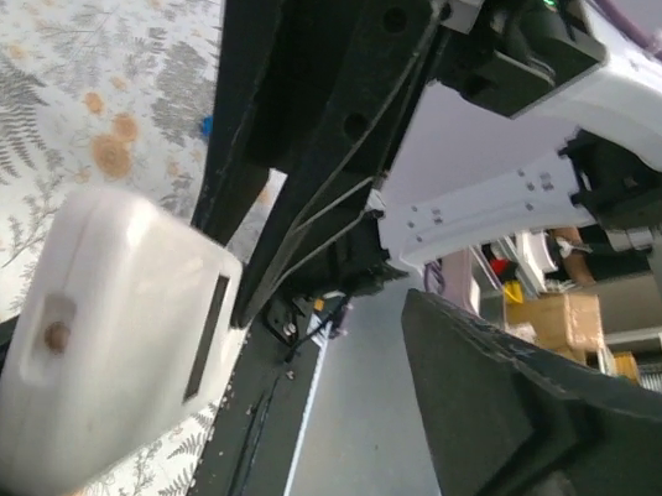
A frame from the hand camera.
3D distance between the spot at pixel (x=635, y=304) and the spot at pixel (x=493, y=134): 3479 millimeters
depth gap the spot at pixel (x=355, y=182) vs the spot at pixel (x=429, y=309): 66 millimeters
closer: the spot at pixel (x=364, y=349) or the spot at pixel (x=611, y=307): the spot at pixel (x=364, y=349)
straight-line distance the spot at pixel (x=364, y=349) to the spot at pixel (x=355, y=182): 605 millimeters
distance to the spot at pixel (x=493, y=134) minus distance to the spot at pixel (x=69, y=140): 400 millimeters
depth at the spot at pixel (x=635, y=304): 3807 millimeters
